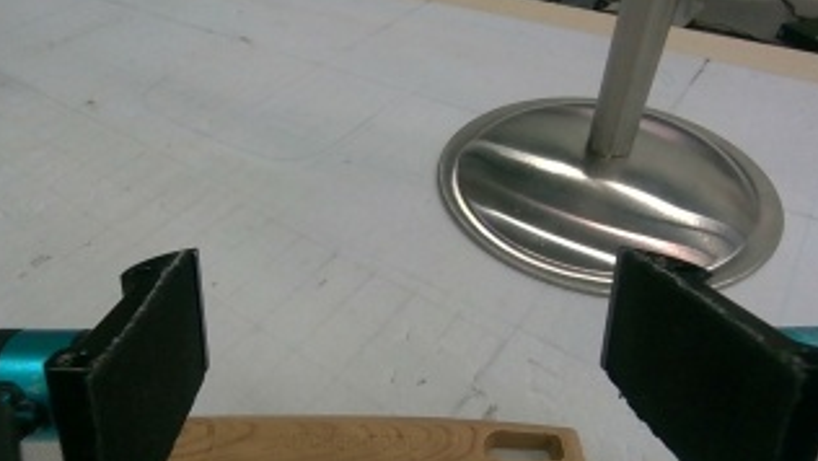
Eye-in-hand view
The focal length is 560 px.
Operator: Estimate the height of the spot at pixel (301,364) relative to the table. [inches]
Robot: ~0.0 inches
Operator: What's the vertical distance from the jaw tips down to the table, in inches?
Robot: ~3.0 inches
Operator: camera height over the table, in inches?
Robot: ~6.3 inches
